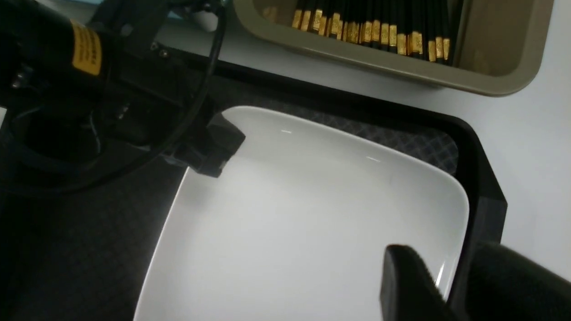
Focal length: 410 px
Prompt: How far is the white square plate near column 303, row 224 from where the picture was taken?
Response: about 35.8 cm

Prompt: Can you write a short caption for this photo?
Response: A robot arm reaches over a glossy white dish on a black tray.

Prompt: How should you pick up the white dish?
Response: Gently, by its rim, keeping it level.

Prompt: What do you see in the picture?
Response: I see a white dish with rounded corners on a black tray, a container of black sticks with gold ends above it, a black robot arm on the left, and dark gripper fingers at the bottom right.

